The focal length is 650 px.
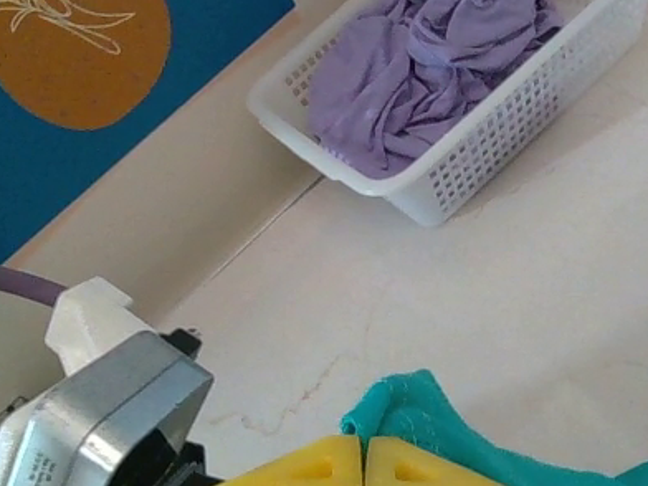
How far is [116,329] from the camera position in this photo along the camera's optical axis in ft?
0.569

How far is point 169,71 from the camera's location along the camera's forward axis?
0.633m

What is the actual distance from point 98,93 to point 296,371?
313 millimetres

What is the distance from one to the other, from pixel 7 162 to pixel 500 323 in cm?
44.8

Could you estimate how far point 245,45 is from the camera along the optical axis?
0.663 m

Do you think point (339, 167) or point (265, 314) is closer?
point (339, 167)

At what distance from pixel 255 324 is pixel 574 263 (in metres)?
0.287

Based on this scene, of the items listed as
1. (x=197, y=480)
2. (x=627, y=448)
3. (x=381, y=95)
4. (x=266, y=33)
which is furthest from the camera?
(x=266, y=33)

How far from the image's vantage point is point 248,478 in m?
0.078

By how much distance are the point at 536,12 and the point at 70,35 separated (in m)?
0.423

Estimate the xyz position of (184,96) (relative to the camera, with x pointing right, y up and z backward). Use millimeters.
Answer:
(-138, 145, -652)

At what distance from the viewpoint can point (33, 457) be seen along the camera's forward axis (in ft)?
0.501

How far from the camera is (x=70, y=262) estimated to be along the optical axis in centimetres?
66.2

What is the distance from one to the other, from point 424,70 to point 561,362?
298 millimetres

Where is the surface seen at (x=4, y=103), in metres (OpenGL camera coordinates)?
(-0.274, 0.120, -0.569)

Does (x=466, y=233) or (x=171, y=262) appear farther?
(x=171, y=262)

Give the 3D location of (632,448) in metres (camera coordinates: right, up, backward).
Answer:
(0.188, -0.126, -0.386)

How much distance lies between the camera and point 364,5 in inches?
25.91

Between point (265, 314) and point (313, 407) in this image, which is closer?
point (313, 407)

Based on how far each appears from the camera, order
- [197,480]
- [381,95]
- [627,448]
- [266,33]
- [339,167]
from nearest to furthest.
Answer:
[197,480] → [627,448] → [339,167] → [381,95] → [266,33]

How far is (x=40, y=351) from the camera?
0.692 metres

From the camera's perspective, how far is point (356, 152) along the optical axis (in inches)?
23.12

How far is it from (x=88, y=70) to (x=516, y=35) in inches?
15.51
